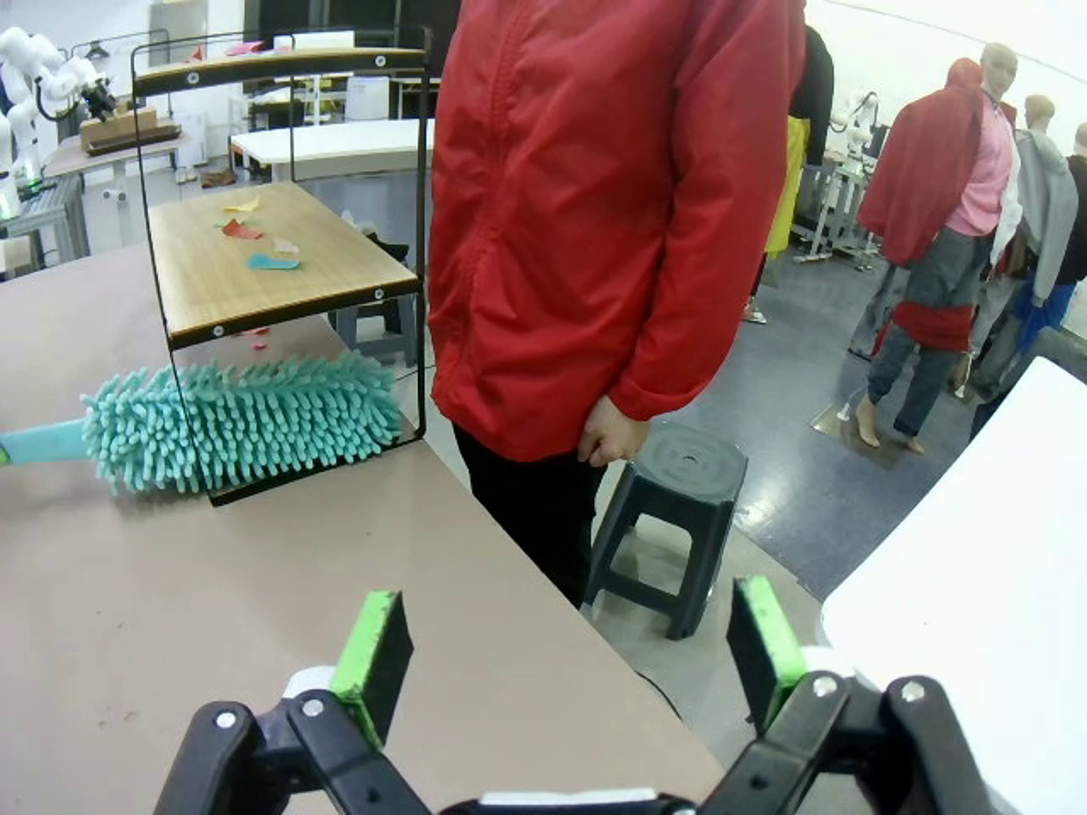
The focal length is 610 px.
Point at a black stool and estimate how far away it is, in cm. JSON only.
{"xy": [671, 511], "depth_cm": 126.6}
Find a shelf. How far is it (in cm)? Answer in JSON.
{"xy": [257, 281], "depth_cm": 45.2}
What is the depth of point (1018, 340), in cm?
241.4
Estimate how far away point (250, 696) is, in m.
0.333
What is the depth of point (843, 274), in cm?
404.6
